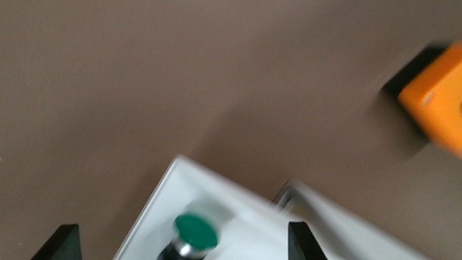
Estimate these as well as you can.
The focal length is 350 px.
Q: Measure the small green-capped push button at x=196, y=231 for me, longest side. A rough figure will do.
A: I'd say 4 centimeters.
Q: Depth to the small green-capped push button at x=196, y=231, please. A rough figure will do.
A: Estimated at 28 centimeters.
